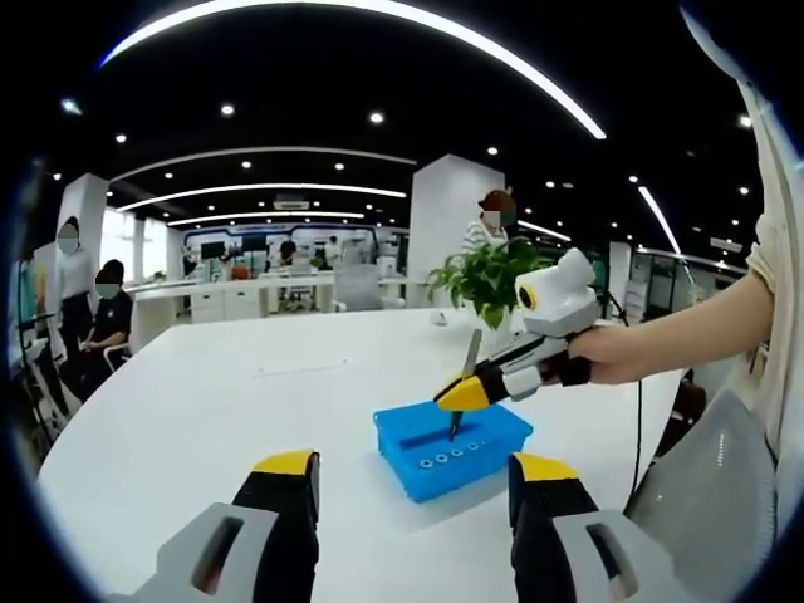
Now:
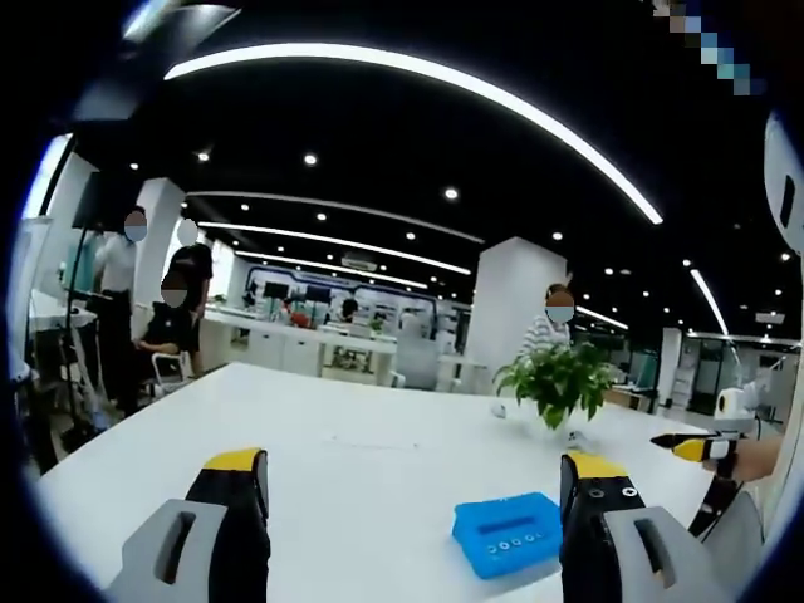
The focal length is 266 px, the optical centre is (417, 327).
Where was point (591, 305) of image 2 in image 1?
[533, 219]
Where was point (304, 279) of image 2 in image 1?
[239, 232]
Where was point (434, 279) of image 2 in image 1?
[369, 207]
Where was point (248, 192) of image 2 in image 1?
[169, 160]
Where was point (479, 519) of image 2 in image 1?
[406, 430]
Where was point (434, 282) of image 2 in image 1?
[370, 209]
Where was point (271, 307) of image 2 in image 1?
[211, 268]
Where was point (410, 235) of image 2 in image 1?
[339, 166]
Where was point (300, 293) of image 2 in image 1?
[237, 247]
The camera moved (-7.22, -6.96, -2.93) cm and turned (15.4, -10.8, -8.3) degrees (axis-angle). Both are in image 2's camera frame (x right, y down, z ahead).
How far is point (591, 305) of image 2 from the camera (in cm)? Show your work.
Match in image 1: (533, 219)
Lens distortion: too large to triangulate
Depth by eye ≈ 468.9 cm
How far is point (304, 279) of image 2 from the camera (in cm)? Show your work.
Match in image 1: (239, 232)
Lens distortion: too large to triangulate
Depth by eye ≈ 547.8 cm
